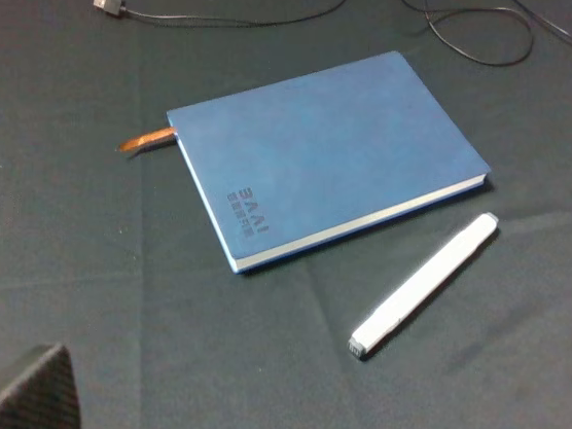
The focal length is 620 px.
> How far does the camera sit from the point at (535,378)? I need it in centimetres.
About 39.1 centimetres.
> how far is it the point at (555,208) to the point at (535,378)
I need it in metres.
About 0.143 metres.
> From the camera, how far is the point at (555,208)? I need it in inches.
About 18.6 inches.
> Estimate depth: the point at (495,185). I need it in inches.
About 19.1 inches.
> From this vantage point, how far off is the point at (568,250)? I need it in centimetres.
About 45.0 centimetres.
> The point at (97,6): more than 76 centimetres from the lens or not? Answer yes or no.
No.
